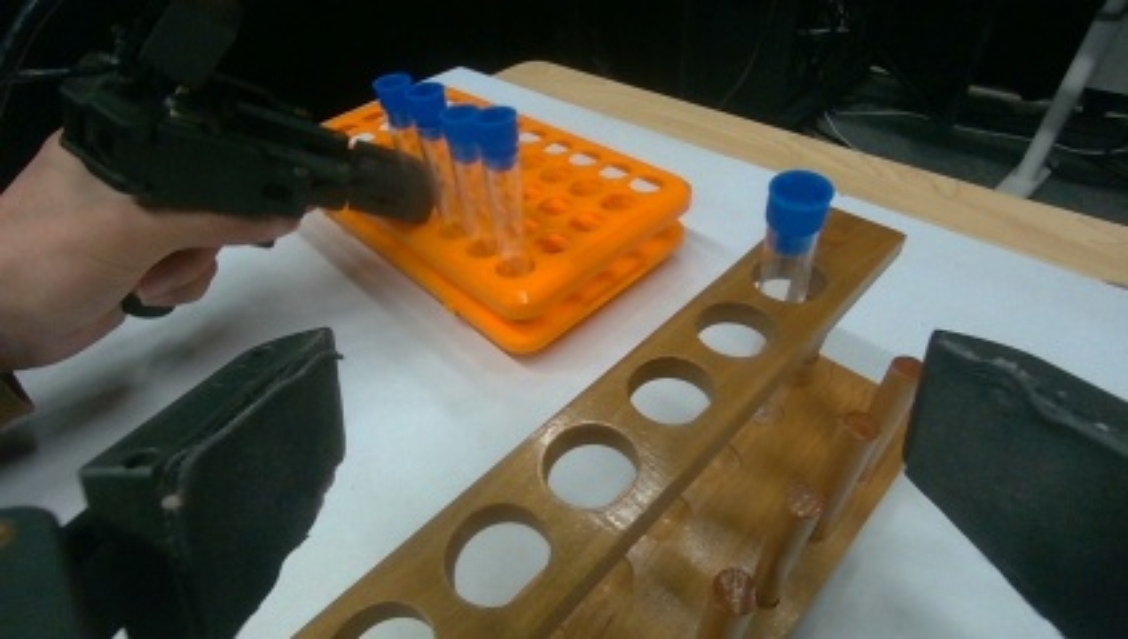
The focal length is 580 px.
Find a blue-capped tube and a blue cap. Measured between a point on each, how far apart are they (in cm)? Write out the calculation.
Blue-capped tube: pixel (496, 118), depth ≈ 21.1 cm
Blue cap: pixel (802, 193), depth ≈ 15.5 cm
Difference across the image ≈ 9.7 cm
Depth difference = 21.1 - 15.5 = 5.6 cm
Distance = sqrt(difference across the image^2 + depth difference^2) = sqrt(9.7^2 + 5.6^2) = 11.2 cm
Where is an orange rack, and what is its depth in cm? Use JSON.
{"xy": [605, 201], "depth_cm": 29.4}
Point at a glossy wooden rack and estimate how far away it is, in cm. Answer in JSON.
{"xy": [746, 469], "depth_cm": 21.1}
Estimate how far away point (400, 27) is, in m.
1.199
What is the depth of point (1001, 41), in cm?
169.8
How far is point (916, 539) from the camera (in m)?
0.202
